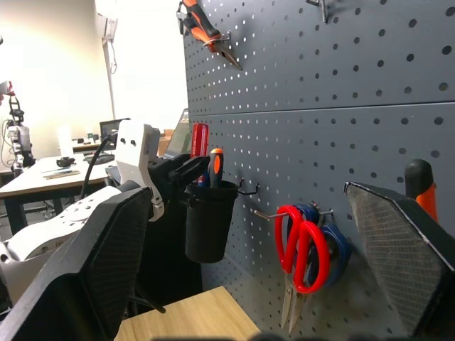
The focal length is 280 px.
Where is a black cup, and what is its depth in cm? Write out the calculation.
Location: (210, 205)
Edges: (186, 221), (230, 222)
Span in the image = √((230 − 186)² + (222 − 221)²) = 44 px
Real span ≈ 6.6 cm
Distance = focal length × real span / span in the image = 280 × 6.6 / 44 = 42.0 cm
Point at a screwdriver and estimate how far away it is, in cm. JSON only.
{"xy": [421, 187], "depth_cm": 15.1}
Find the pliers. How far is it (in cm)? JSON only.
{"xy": [196, 23], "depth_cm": 44.7}
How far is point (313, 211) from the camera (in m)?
0.279
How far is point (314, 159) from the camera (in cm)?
30.4
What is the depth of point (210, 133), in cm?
55.3
